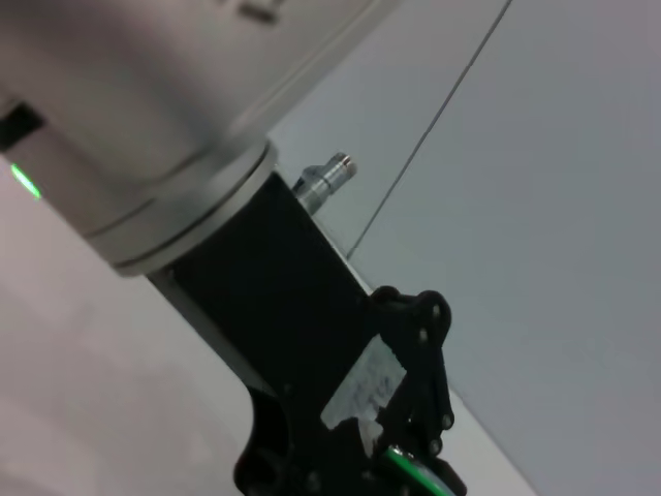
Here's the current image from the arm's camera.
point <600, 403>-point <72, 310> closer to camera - Point <72, 310>.
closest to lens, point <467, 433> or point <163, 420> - Point <163, 420>.
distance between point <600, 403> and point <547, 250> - 12.4 centimetres.
